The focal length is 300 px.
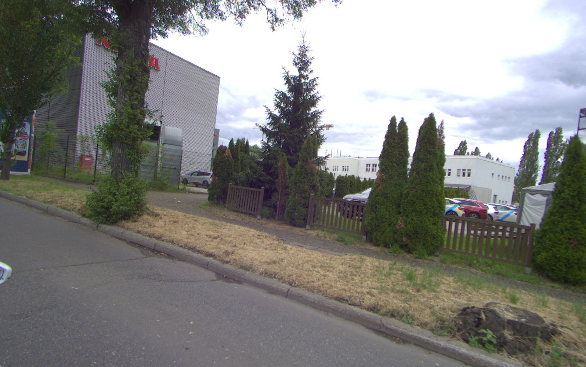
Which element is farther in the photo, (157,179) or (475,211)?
(475,211)

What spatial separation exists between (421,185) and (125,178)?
758cm

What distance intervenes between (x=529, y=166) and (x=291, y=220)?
89.9 meters

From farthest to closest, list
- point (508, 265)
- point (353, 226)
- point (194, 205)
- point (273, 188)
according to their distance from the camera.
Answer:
point (194, 205) → point (273, 188) → point (353, 226) → point (508, 265)

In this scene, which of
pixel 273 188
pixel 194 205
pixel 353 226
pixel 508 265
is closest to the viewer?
pixel 508 265

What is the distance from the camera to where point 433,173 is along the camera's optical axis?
7763 millimetres

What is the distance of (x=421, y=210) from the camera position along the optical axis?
25.1 feet

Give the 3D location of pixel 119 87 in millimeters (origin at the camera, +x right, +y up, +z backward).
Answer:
(-4456, 2563, -7680)

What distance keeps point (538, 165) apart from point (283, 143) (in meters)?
88.4

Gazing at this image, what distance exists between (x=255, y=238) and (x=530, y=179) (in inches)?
3634

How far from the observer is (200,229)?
7153mm

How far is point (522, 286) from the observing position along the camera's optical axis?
6.09m

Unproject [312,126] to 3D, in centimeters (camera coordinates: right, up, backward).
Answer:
(80, 265, -1280)

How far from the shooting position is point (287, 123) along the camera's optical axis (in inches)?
525

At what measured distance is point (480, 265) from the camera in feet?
23.2

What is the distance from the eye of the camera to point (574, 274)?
613 cm

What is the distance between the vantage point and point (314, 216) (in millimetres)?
9991

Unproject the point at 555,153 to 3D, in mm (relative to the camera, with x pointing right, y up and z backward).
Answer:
(63605, 8799, -73323)

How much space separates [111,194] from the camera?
7346 mm

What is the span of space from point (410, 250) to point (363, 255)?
1.49 m

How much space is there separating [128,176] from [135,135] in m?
1.00

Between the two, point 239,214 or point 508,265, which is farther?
point 239,214

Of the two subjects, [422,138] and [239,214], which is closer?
[422,138]
